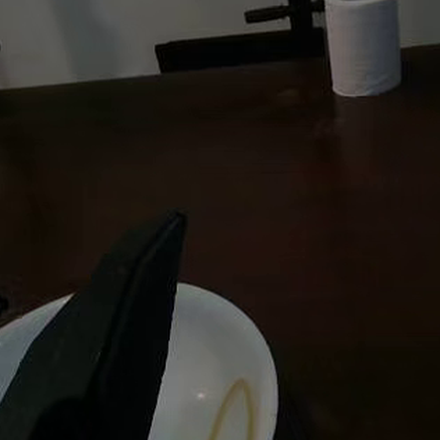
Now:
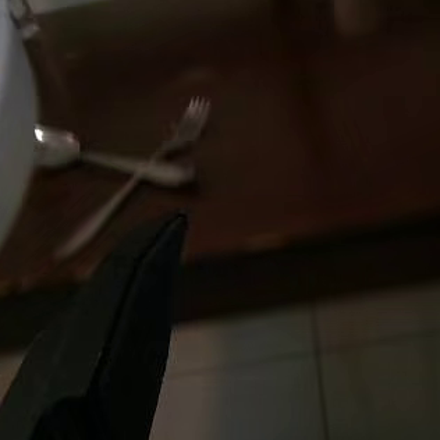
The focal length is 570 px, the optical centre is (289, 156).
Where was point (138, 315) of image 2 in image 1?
on the gripper
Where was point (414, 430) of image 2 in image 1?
out of view
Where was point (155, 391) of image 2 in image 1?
on the gripper
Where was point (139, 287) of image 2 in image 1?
on the gripper
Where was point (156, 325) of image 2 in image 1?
on the gripper
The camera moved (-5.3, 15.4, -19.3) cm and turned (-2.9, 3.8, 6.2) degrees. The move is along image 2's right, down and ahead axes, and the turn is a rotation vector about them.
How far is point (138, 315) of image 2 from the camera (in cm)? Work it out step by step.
Same point in image 1: it moves with the camera, so can't triangulate
Depth ≈ 8.1 cm
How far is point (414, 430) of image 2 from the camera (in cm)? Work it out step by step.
Same point in image 1: out of view, so can't triangulate
Depth ≈ 89.0 cm
